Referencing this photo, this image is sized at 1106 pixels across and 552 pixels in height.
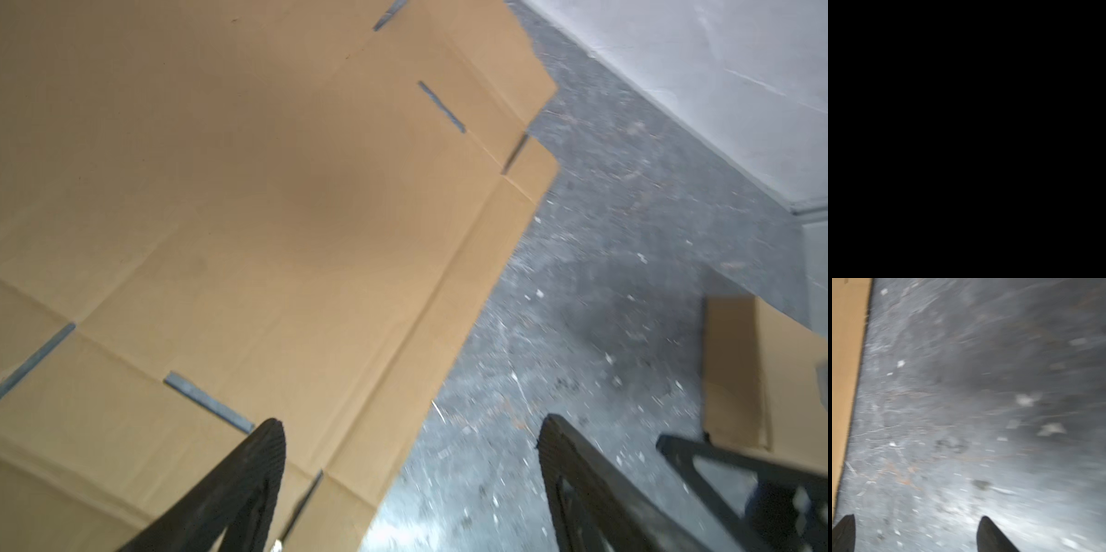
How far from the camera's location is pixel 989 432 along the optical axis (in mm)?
155

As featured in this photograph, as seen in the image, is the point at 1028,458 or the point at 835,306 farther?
the point at 835,306

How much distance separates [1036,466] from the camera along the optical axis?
0.149m

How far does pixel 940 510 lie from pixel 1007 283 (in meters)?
0.180

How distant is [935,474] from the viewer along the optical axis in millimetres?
172

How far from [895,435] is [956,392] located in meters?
0.078

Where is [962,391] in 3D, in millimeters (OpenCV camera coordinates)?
(-7, -18, 158)

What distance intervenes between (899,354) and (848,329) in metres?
0.077

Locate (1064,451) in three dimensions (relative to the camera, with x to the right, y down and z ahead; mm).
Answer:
(59, 22, 144)

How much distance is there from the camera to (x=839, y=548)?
62 mm

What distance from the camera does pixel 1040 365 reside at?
5.63 inches

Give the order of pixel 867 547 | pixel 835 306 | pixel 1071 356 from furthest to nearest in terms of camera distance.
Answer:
pixel 867 547, pixel 835 306, pixel 1071 356

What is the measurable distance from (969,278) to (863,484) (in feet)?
0.734

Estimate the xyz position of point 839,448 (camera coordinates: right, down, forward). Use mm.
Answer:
(-162, 40, 201)

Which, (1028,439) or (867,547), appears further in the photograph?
(867,547)

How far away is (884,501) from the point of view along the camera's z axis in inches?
7.63

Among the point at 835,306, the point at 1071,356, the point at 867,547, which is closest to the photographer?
the point at 1071,356

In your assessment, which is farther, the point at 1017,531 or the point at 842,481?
the point at 842,481

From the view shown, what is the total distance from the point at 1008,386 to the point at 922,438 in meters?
0.086

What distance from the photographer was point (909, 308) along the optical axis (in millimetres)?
164

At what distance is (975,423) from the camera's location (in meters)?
0.158

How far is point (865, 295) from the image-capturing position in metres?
0.170

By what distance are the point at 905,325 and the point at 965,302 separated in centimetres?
5.7
